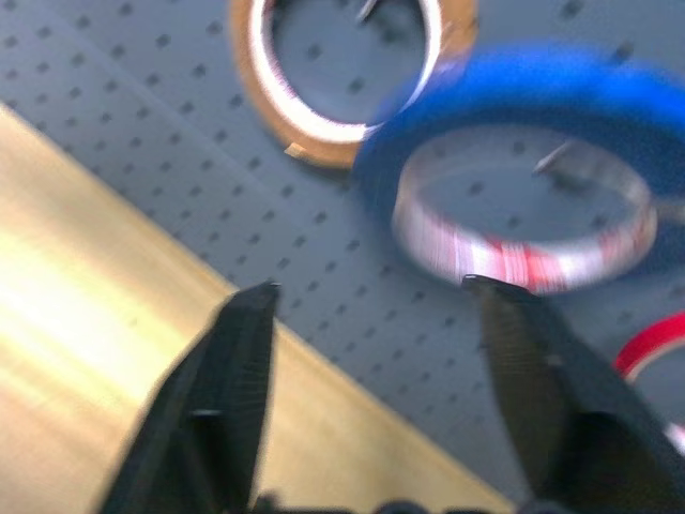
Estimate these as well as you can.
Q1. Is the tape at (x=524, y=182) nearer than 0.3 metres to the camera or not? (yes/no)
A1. Yes.

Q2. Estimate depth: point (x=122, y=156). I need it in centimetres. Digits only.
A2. 27.3

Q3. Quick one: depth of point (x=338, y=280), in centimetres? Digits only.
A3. 26.4

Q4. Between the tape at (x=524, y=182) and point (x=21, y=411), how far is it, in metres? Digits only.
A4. 0.270

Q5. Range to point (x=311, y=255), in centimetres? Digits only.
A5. 25.9

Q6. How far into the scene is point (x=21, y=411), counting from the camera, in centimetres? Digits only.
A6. 21.2

